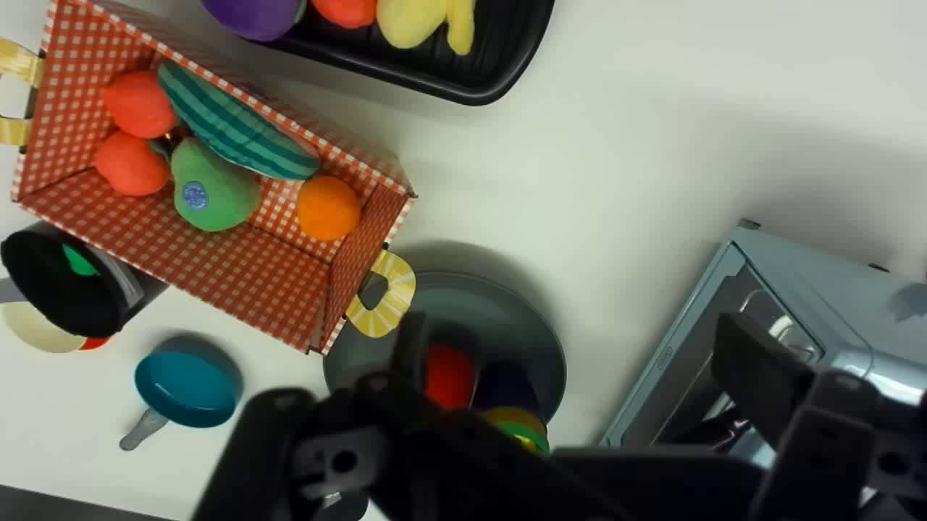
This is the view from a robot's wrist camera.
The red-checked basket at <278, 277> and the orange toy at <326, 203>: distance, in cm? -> About 8.9 cm.
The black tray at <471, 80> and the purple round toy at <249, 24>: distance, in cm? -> About 16.7 cm.
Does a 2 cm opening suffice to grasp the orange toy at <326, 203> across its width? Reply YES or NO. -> NO.
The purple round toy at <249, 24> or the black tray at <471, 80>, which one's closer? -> The purple round toy.
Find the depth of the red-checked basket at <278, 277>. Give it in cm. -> About 48.0 cm.
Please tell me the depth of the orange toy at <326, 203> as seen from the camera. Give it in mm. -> About 447 mm.
